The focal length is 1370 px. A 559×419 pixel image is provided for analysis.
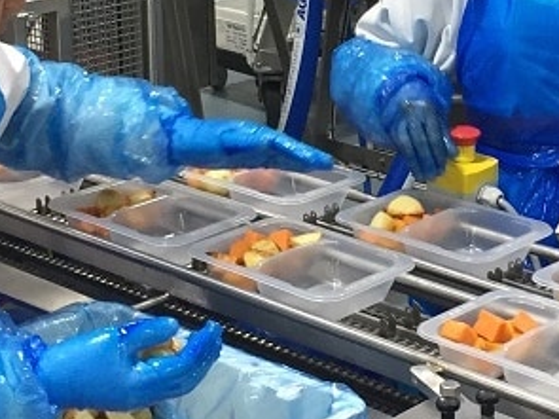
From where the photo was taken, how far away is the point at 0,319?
1472 mm

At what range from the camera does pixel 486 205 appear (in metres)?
1.77

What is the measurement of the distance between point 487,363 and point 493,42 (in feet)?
2.60

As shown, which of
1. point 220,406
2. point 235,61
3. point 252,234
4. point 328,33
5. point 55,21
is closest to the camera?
point 220,406

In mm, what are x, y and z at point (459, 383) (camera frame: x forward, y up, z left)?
(1329, -170, -176)

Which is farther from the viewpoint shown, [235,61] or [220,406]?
[235,61]

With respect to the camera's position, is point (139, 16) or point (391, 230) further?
point (139, 16)

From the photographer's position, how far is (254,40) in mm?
4704

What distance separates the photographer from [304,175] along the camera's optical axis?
1.90 metres

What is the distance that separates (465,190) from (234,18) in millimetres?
3215

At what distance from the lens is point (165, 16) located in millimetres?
2820

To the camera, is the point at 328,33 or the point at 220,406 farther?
the point at 328,33

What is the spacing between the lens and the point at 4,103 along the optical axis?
160 cm

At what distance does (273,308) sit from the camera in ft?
4.99

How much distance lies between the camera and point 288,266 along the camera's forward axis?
164 cm

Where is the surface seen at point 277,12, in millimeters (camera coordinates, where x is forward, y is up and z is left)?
(4065, 586, 5)

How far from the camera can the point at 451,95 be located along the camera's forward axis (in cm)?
202

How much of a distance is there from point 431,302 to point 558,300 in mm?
145

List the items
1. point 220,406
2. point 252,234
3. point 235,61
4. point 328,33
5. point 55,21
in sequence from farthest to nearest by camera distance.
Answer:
point 235,61, point 328,33, point 55,21, point 252,234, point 220,406

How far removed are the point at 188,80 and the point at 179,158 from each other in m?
1.43

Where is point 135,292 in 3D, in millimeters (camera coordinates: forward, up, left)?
(1681, -101, 175)

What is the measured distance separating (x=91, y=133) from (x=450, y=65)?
0.67 metres

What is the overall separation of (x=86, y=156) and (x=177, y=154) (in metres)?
0.11
